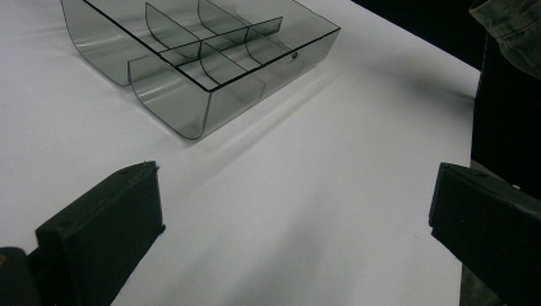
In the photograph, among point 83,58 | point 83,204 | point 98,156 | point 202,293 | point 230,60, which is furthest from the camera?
point 230,60

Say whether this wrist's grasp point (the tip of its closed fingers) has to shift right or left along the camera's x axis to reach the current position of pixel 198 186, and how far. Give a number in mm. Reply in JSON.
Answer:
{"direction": "left", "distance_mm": 49}

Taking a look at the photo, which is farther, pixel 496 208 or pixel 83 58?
pixel 83 58

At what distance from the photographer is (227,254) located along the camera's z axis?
132 mm

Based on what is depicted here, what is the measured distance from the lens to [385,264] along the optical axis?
155 millimetres

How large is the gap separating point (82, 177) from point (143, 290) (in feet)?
0.209

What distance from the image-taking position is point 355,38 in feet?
1.271

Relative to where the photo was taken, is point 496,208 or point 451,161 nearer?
point 496,208

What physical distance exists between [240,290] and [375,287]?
0.072 metres

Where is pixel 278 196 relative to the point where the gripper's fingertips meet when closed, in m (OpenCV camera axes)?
(-0.005, 0.020, 0.051)

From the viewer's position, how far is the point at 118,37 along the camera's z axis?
0.153 m

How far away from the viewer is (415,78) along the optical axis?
0.359 metres

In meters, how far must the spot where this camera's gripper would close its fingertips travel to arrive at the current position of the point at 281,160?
0.072

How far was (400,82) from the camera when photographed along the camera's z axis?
0.334 meters

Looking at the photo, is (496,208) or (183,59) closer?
(496,208)

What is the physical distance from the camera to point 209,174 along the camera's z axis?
0.522 feet

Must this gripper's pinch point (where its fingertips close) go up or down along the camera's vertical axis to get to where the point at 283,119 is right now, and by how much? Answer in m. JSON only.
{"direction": "up", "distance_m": 0.032}

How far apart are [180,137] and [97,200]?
10.9 centimetres

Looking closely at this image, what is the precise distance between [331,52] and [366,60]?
5.3cm

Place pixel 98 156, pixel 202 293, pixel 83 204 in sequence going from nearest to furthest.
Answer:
pixel 83 204 < pixel 202 293 < pixel 98 156

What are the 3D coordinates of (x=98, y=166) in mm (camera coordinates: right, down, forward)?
(-88, 7, 141)

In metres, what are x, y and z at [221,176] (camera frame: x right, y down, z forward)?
(-0.028, 0.014, 0.160)

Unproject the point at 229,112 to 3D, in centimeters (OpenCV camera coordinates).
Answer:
(-2.5, -2.5, 17.5)

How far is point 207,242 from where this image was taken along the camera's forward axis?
13.2cm

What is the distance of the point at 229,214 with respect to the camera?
14.5 cm

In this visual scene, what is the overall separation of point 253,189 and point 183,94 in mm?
66
